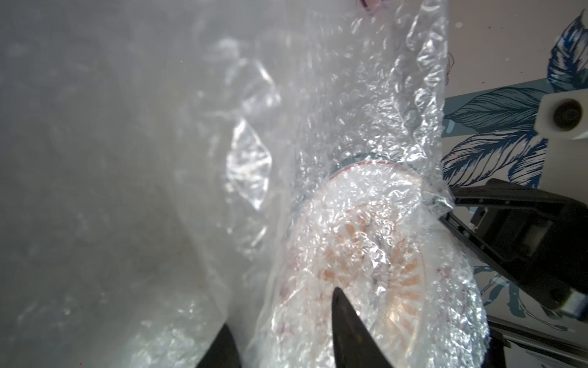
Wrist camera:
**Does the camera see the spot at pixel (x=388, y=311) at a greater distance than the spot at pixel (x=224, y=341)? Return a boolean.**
True

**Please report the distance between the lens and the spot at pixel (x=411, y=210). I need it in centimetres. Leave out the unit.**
14.2

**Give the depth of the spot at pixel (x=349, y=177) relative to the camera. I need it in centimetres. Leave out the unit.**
14.1

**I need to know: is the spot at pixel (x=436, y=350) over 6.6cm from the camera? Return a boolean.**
True

